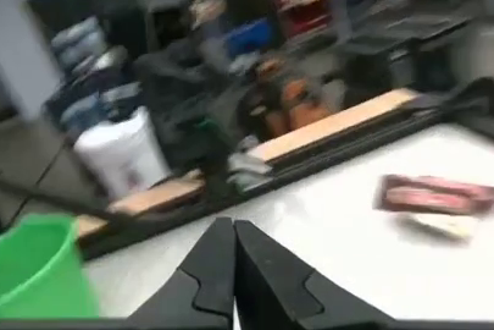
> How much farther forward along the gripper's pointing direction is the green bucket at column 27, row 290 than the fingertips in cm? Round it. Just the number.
23
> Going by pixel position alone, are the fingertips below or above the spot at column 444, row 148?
below
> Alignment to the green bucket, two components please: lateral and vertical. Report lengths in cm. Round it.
18 left and 20 down
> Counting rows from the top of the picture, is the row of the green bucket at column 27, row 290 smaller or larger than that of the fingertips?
larger
